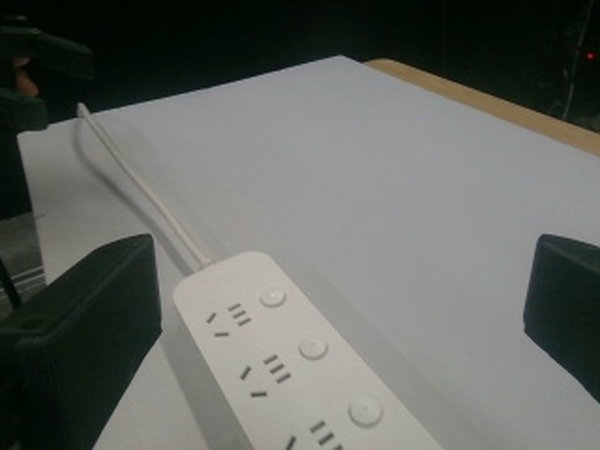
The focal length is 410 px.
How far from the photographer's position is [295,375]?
20.3 cm

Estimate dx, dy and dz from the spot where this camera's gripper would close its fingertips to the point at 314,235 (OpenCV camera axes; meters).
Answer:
(0.004, 0.002, 0.224)

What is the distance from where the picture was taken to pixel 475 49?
7.117 feet

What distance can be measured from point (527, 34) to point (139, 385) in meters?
2.346

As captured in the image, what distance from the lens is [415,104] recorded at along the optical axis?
544 millimetres

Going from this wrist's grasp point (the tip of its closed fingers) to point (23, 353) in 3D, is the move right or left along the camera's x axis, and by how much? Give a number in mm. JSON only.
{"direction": "left", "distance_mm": 45}

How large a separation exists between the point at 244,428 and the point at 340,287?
0.423 feet

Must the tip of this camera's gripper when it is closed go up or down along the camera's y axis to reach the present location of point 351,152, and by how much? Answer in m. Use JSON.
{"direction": "up", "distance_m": 0.085}

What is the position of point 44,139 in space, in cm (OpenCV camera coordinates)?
(-30.2, -10.1, 47.5)

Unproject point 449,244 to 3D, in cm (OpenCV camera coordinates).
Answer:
(11.9, 1.6, 32.6)

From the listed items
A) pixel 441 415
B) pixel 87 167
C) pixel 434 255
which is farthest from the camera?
pixel 87 167

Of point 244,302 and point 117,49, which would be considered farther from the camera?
point 117,49

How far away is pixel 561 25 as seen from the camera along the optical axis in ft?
6.154

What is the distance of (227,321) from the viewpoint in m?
0.231

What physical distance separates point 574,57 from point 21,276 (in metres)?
2.403

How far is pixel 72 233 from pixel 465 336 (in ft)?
1.036

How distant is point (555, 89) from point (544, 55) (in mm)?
172

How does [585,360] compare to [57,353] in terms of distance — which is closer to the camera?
[57,353]

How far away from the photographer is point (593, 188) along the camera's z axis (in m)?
0.383

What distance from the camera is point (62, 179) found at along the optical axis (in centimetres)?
40.9

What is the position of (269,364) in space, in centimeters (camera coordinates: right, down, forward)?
(-1.6, 7.2, 20.9)

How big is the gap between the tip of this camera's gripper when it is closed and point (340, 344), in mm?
121

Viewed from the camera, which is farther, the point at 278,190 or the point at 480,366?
the point at 278,190

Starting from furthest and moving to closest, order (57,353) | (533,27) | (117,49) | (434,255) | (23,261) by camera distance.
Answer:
1. (533,27)
2. (23,261)
3. (117,49)
4. (434,255)
5. (57,353)

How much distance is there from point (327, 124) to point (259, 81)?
0.594ft

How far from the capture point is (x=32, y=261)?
1260 mm

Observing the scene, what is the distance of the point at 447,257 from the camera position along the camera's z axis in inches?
12.37
